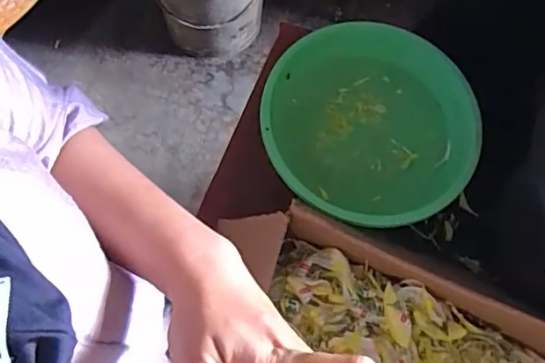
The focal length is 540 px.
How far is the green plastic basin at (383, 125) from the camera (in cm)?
61.6
